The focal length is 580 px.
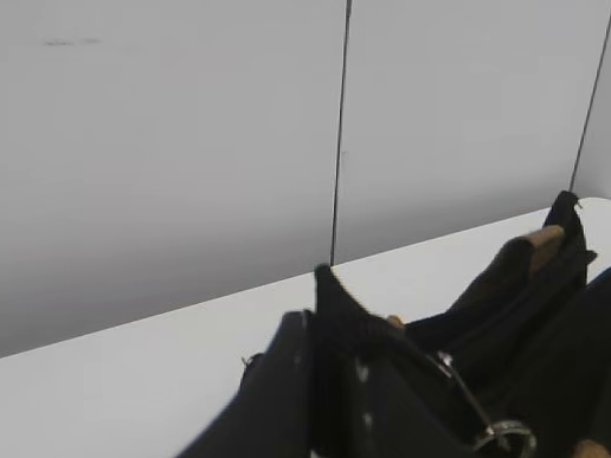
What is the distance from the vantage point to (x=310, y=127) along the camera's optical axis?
0.63 metres

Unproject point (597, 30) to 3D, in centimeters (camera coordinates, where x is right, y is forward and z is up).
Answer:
(39.4, 77.2, 26.8)

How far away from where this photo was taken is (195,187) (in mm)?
593

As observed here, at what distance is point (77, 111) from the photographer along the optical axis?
0.51 meters

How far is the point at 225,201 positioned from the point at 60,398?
9.77 inches

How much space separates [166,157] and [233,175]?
7.5cm

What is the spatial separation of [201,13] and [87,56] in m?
0.11

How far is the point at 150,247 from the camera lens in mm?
599

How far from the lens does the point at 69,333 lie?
1.950ft

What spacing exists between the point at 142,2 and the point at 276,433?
490 millimetres

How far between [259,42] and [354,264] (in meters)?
0.26

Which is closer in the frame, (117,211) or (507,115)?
(117,211)

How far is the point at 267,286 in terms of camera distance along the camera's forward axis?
60.4 centimetres

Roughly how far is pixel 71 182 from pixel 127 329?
14.2cm

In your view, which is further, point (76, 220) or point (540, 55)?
point (540, 55)

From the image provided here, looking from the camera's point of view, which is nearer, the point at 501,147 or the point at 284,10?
the point at 284,10

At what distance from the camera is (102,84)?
506 mm

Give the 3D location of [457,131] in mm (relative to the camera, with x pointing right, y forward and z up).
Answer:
(194, 735, 124)

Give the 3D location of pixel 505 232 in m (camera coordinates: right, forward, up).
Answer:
(0.251, 0.731, -0.004)

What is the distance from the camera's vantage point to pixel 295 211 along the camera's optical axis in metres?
0.67

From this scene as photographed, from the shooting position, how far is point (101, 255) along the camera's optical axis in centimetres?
57.5
